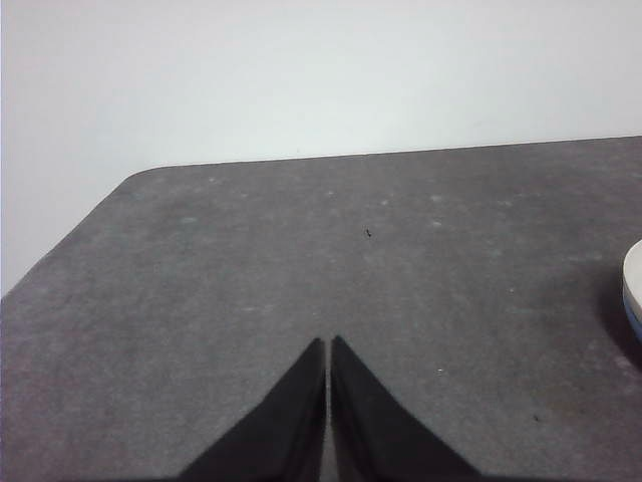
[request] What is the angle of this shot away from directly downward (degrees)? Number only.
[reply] 62
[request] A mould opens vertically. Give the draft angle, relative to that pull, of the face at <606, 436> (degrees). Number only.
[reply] 90
